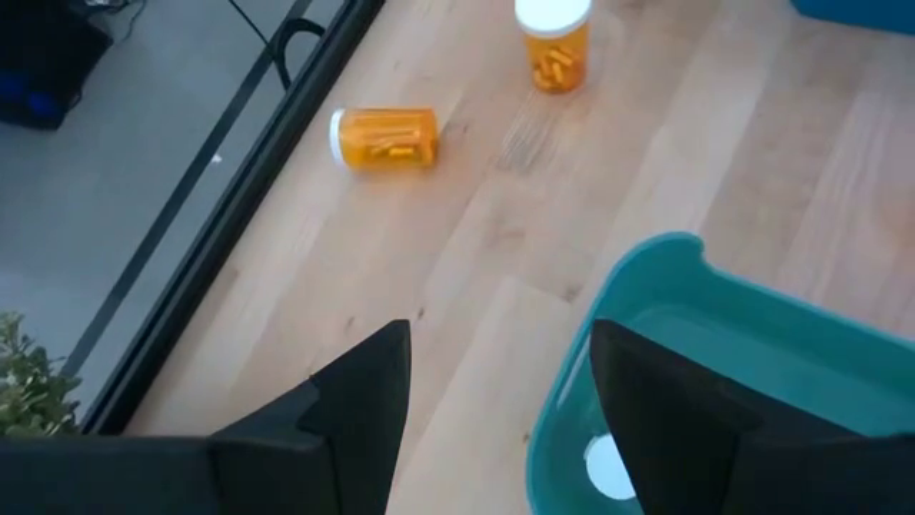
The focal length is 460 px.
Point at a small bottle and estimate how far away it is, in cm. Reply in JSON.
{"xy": [564, 69], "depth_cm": 30.5}
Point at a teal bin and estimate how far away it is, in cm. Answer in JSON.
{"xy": [811, 358], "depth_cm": 23.2}
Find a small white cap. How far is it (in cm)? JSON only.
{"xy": [338, 113], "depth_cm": 31.5}
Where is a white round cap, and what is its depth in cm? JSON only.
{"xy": [608, 474], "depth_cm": 19.4}
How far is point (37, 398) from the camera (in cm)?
20.7
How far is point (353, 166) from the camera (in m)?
0.325
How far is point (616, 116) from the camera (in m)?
0.308
